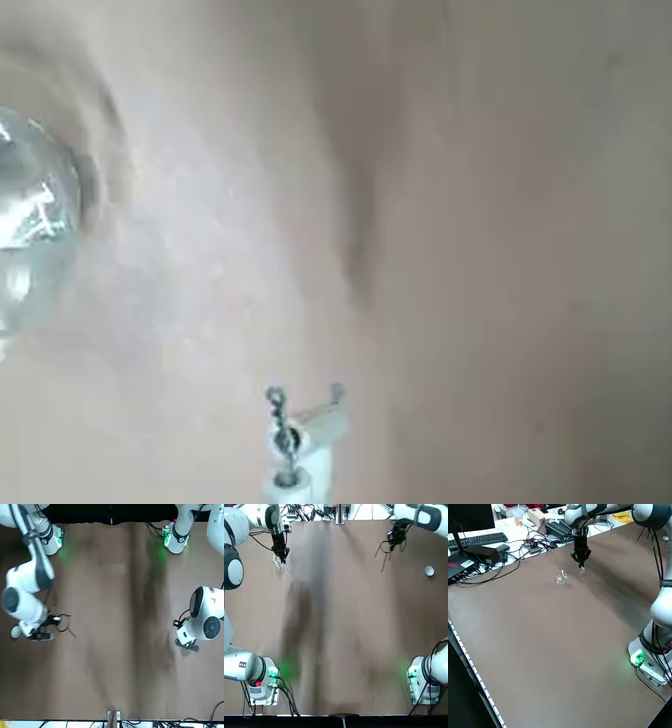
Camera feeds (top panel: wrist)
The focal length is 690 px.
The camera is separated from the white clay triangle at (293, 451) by 0.155 m.
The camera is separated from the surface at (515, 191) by 0.252 m.
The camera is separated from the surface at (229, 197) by 0.250 m.
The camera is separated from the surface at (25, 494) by 0.297 m.
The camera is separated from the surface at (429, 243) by 0.259 m.
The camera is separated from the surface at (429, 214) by 0.254 m.
